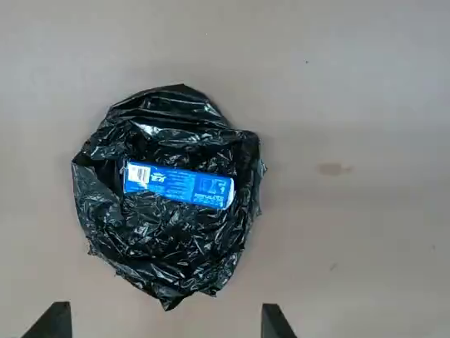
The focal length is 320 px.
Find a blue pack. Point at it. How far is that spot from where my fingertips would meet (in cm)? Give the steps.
Where the fingertips would meet: at (168, 308), depth: about 15.6 cm
Blue pack: at (178, 183), depth: about 53.3 cm
Ahead = object depth - fingertip depth = 53.3 - 15.6 = 37.7 cm
Right of the fingertips: about -0.3 cm
Down from the fingertips: about -8.4 cm
Distance = sqrt(ahead^2 + right^2 + down^2) = sqrt(37.7^2 + (-0.3)^2 + (-8.4)^2) = 38.6 cm
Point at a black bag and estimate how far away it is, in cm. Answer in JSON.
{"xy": [167, 249], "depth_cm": 62.8}
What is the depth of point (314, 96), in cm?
55.3
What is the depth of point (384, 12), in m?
0.52
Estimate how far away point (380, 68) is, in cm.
54.1
